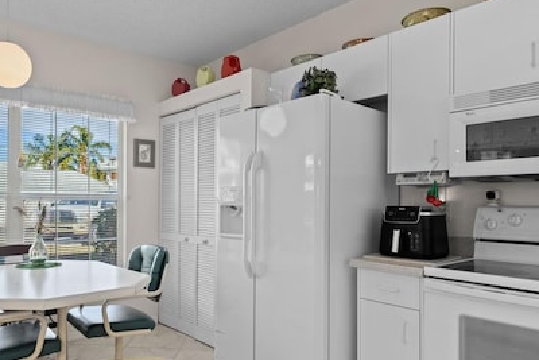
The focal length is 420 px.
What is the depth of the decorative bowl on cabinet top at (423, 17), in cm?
230.5
